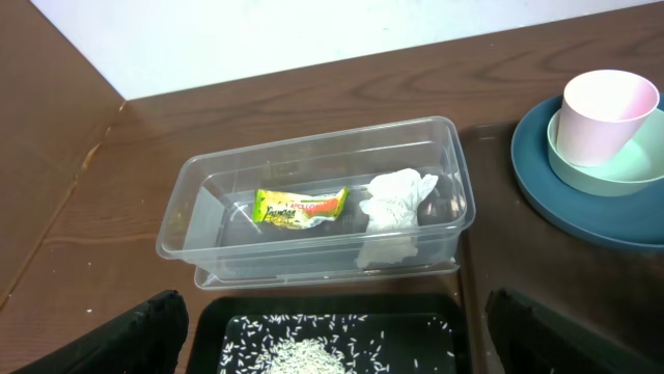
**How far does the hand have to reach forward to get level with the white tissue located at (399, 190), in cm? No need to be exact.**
About 28 cm.

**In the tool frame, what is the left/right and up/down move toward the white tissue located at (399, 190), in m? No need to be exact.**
Right: 0.08 m / down: 0.10 m.

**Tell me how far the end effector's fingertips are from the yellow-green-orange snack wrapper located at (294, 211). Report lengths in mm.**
About 334 mm.

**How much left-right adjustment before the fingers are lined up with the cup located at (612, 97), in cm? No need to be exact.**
Right: 28 cm.

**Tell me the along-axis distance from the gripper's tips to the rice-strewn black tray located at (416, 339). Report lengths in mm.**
About 161 mm.

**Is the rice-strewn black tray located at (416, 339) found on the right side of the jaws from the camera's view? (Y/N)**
Y.

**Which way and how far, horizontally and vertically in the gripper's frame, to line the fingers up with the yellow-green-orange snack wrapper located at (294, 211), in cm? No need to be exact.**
Left: 5 cm / down: 14 cm.

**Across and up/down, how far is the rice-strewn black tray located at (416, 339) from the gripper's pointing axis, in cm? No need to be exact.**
Right: 8 cm / down: 21 cm.

